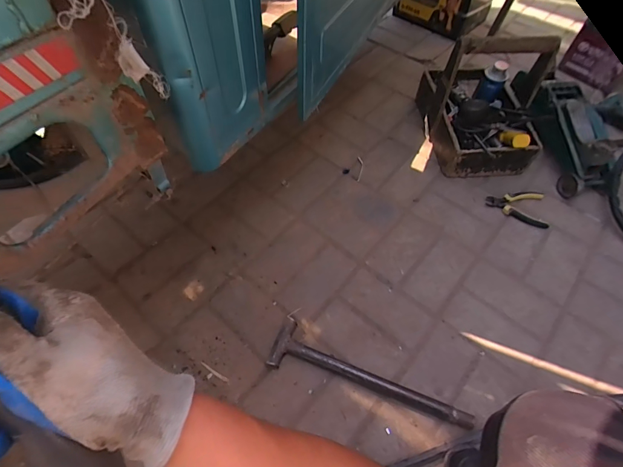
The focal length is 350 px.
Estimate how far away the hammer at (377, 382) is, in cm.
65.7
